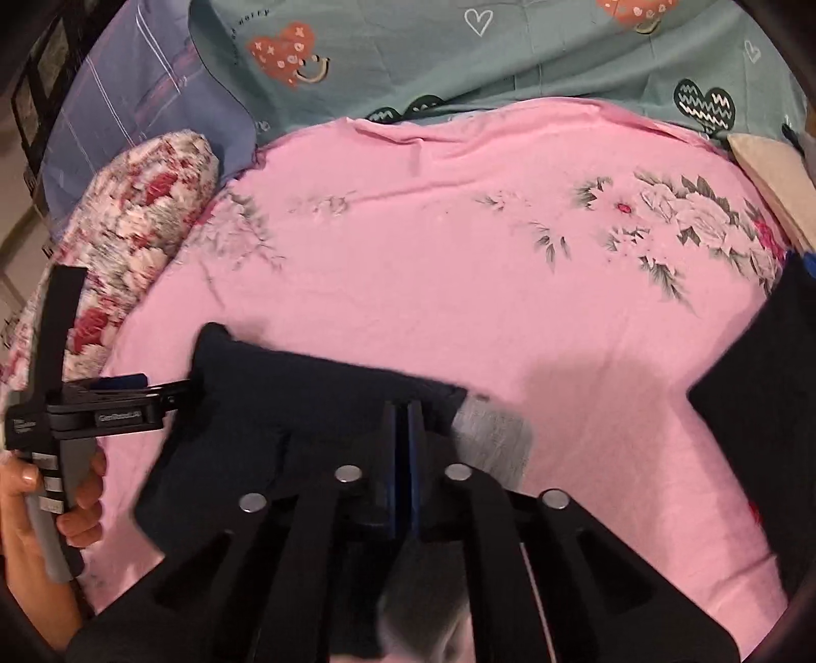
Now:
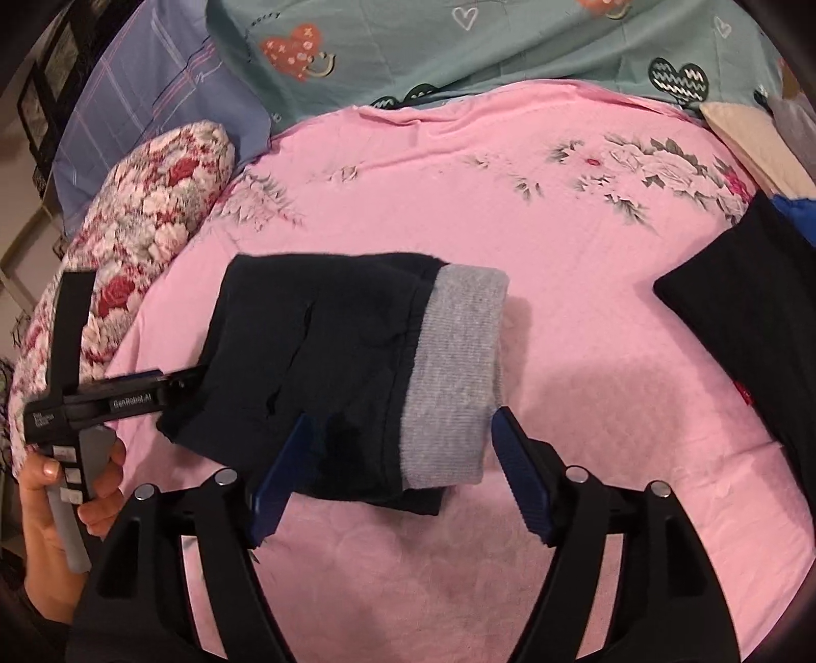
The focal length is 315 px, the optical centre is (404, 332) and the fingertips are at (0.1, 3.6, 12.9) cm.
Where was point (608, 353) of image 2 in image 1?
[632, 484]
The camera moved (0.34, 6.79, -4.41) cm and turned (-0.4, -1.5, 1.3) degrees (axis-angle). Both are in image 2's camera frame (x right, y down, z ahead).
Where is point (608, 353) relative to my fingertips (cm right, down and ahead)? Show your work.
In image 1: (632, 484)
Lens distortion: too large to triangulate
Depth by eye ≈ 16.6 cm
Right of the camera ≈ 12.8 cm
Down from the camera ≈ 1.3 cm
Offset = (right, down, depth) − fingertips = (12.8, 1.3, 16.6) − (0.1, 3.6, 12.9) = (12.7, -2.3, 3.7) cm
If I closed now, would that point be between the fingertips? no
